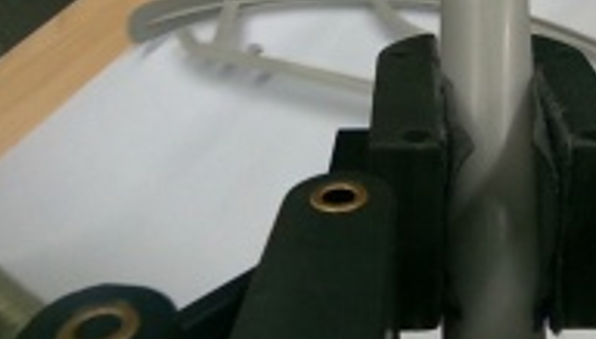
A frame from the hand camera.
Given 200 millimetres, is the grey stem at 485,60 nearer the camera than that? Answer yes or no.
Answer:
Yes.
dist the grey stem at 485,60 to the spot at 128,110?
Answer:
Around 397 millimetres.
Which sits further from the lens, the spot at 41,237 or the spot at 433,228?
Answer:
The spot at 41,237.
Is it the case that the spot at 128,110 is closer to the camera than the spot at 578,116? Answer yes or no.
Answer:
No.
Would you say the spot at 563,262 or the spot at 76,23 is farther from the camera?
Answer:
The spot at 76,23.
